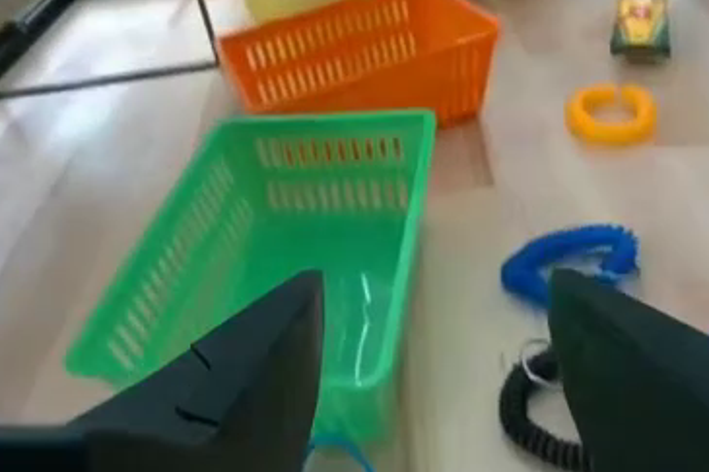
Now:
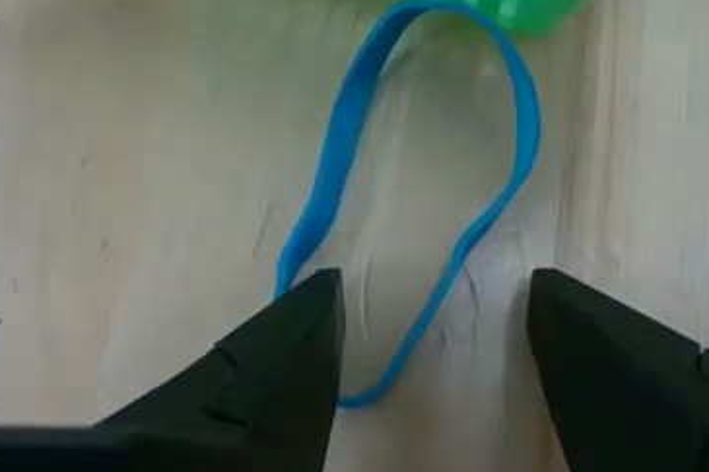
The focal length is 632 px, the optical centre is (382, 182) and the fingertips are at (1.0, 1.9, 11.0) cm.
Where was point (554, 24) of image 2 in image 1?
[380, 436]
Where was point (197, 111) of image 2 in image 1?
out of view
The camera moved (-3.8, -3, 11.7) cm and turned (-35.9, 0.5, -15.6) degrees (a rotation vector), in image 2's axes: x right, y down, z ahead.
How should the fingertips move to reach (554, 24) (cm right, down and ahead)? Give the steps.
Match in image 1: (380, 436)
Lens distortion: small
With the camera's turn undone = (380, 436) rotated by (35.9, -0.5, 15.6) degrees = (363, 19)
Shift in x = 363 - 554 = -191 px
Pixels from centre = 363 - 382 = -19 px
Depth = (focal length * move right - pixels from centre * move ahead) / shift = (632 * (-3.8) - (-19) * 11.7) / (-191) = (-2401.6 - (-222.3)) / (-191) = -2179.3 / (-191) = 11.4 cm
Right of the camera = (x - centre x) * depth / focal length = (554 - 382) * 11.4 / 632 = 3.1 cm
Down from the camera = (y - centre y) * depth / focal length = (24 - 182) * 11.4 / 632 = -2.9 cm
Offset = (right, down, depth) - fingertips = (3.1, -2.9, 11.4) - (1.0, 1.9, 11.0) = (2.1, -4.8, 0.4) cm
Between the fingers? no
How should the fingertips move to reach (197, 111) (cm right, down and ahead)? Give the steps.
Match in image 1: out of view, so can't triangulate
Estimated depth ~ 12.1 cm
Right of the camera = (x - centre x) * depth / focal length = (197 - 382) * 12.1 / 632 = -3.5 cm
Down from the camera = (y - centre y) * depth / focal length = (111 - 182) * 12.1 / 632 = -1.4 cm
Offset = (right, down, depth) - fingertips = (-3.5, -1.4, 12.1) - (1.0, 1.9, 11.0) = (-4.5, -3.3, 1.1) cm
Between the fingers? no
